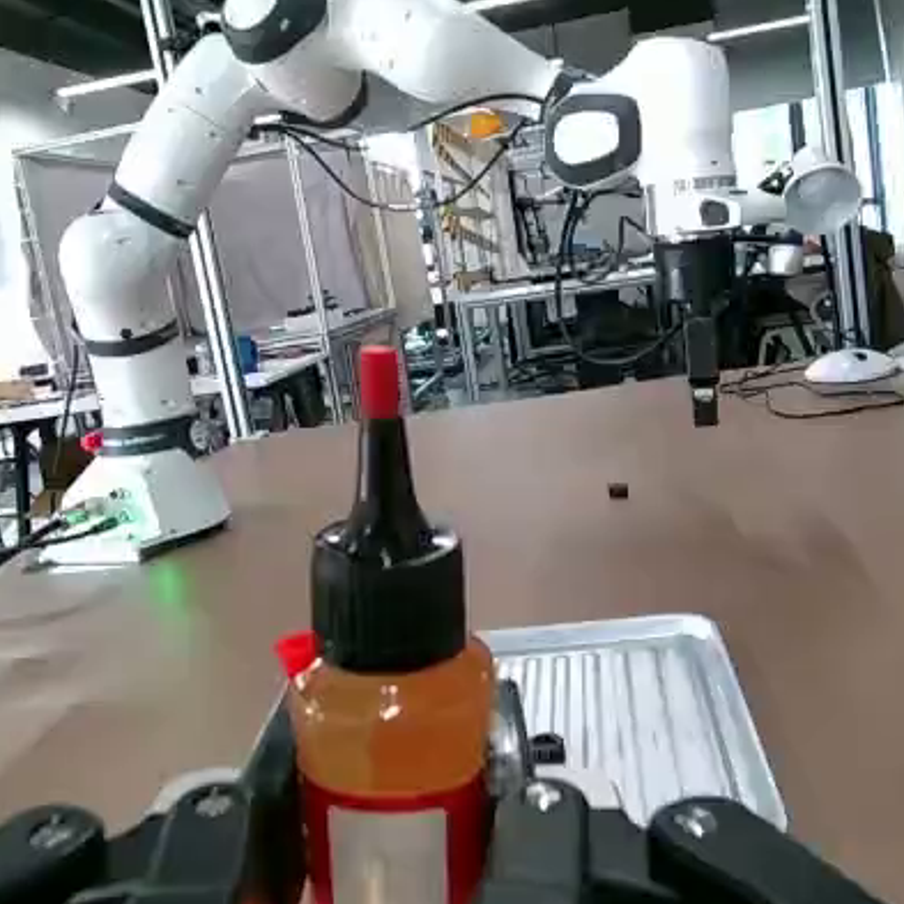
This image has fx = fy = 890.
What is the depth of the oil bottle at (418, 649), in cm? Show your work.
Real size ≈ 2.3 cm
Opposite edges: (318, 649), (486, 649)
Size in the image = 486 − 318 = 168 px
Depth = focal length × real size ÷ size in the image = 890 × 2.3 ÷ 168 = 12.2 cm
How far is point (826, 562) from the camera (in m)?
0.718
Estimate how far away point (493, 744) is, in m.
0.123
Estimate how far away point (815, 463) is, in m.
0.980
